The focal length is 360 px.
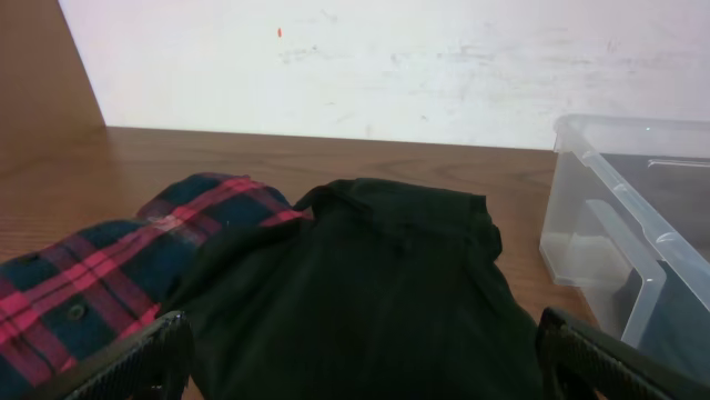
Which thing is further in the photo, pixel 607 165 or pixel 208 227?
pixel 208 227

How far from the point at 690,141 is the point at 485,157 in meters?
0.26

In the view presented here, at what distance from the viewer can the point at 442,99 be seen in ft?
1.84

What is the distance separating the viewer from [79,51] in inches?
23.19

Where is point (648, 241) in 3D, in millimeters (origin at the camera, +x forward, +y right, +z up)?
(205, 167, -23)

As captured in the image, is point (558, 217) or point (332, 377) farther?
point (558, 217)

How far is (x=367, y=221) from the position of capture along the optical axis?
342 millimetres

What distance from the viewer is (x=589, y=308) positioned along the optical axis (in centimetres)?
31.0

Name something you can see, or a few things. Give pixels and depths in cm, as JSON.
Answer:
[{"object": "container", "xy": [632, 211], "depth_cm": 22.1}, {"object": "loose black garment", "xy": [366, 290], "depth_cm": 27.2}]

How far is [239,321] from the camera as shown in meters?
0.24

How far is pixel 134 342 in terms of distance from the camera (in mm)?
79

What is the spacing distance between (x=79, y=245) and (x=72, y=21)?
484 mm

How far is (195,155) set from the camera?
557 mm

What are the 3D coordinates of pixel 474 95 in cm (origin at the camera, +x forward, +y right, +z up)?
(55.1, 18.0, 16.2)

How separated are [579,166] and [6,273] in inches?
17.58

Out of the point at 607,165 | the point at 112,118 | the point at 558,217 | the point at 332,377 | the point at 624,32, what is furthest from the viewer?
the point at 112,118

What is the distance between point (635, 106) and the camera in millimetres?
531

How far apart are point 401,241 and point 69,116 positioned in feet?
1.99
